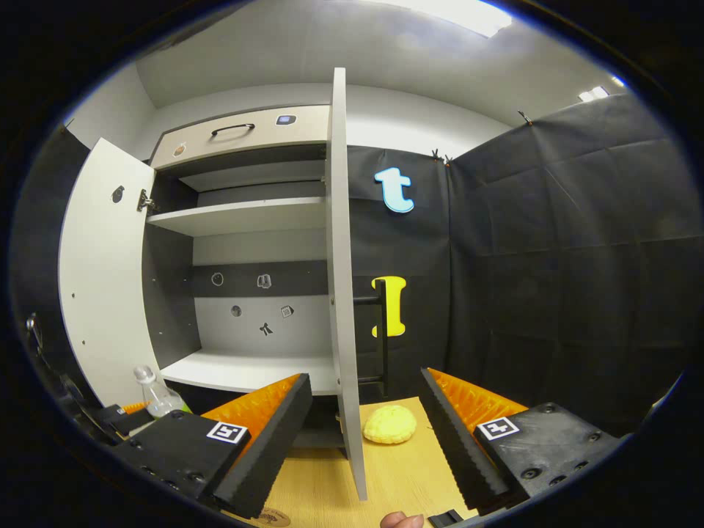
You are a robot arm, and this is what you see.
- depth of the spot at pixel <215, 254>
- 69cm
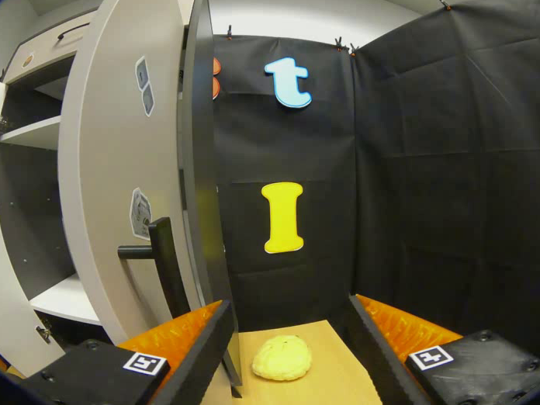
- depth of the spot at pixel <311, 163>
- 99cm
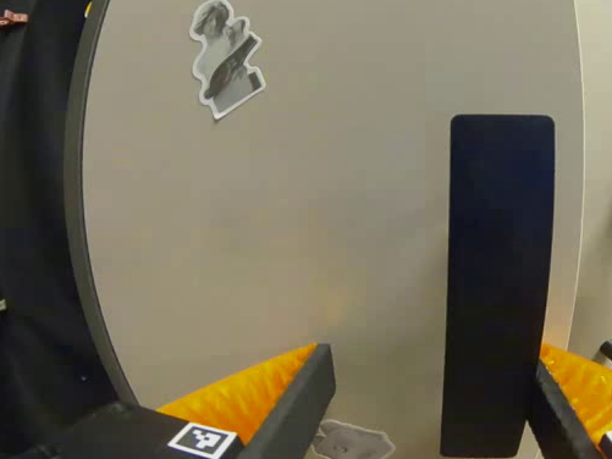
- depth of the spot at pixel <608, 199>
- 13cm
